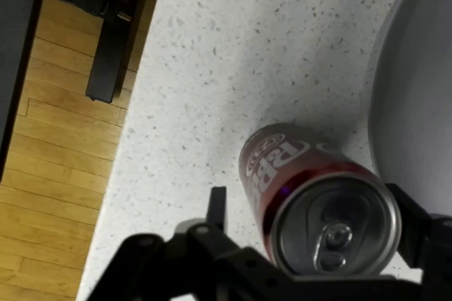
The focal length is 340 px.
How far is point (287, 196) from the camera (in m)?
0.133
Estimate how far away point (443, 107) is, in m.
0.233
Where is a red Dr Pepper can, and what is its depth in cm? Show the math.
Position in the image: (324, 207)
Opposite edges: (257, 223), (379, 179)
Size in the image = √((379 - 257)² + (223 - 179)²) = 130 px
Real size ≈ 5.2 cm
Depth = focal length · real size / size in the image = 340 · 5.2 / 130 = 13.6 cm
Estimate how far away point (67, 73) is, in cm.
100.1
